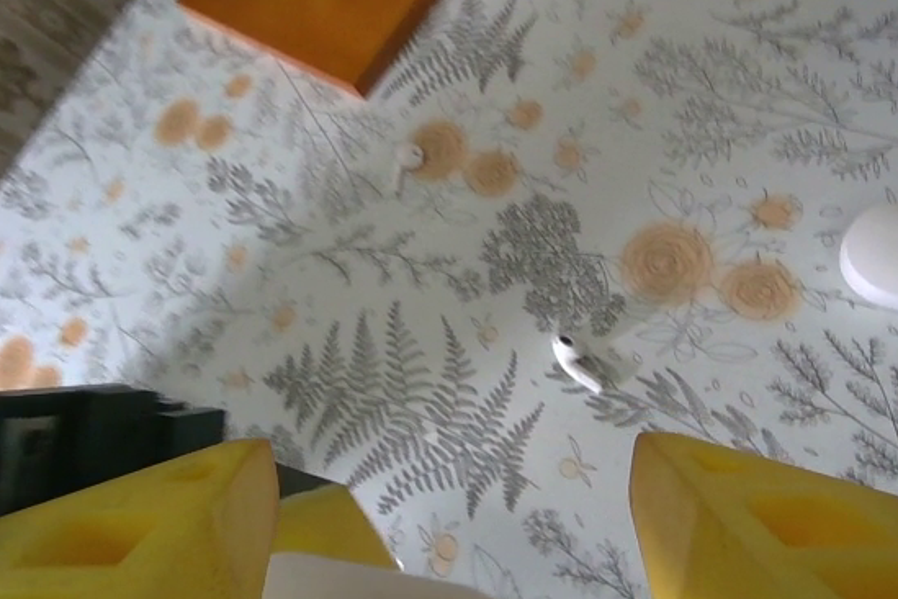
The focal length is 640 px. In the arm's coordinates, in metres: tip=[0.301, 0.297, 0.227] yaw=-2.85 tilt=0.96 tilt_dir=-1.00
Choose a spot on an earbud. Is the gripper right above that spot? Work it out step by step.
Earbud: pixel (566, 355)
Going straight down, the gripper lands at: (633, 517)
Offset right in the picture ~ -0.018 m
Offset up in the picture ~ 0.068 m
Picture right, in the arm's axes = (cos(yaw), sin(yaw)) = (cos(-2.85), sin(-2.85)) = (-0.958, -0.287)
Picture up, in the arm's axes = (-sin(yaw), cos(yaw)) = (0.287, -0.958)
Move = offset right * picture right + offset up * picture up = -0.018 * (-0.958, -0.287) + 0.068 * (0.287, -0.958) = (0.037, -0.060) m
Target = tip + move = (0.301, 0.297) + (0.037, -0.060) = (0.338, 0.237) m
Length of the move = sqrt(0.037**2 + (-0.060)**2) = 0.070 m
Lined up (within 0.02 m)? 0.070 >= 0.02, so no
